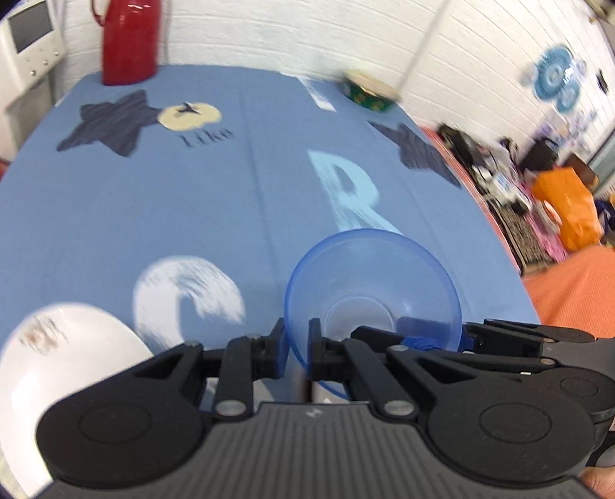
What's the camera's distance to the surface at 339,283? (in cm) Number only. 17.8
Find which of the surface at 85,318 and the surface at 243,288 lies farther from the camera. surface at 243,288
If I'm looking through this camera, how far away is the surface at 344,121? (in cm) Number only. 54.1
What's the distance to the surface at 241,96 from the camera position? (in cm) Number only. 48.6
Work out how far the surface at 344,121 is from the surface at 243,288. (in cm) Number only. 43.0
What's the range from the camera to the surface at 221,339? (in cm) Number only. 23.0
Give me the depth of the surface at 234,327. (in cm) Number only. 24.1
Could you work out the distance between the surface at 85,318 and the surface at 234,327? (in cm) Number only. 13.1
